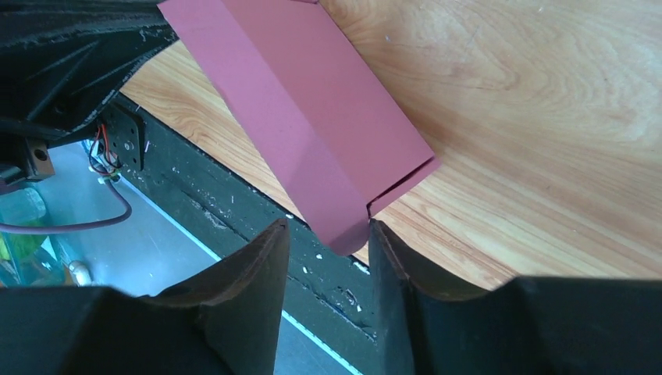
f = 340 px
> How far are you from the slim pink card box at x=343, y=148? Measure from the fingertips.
approximately 1.4 in
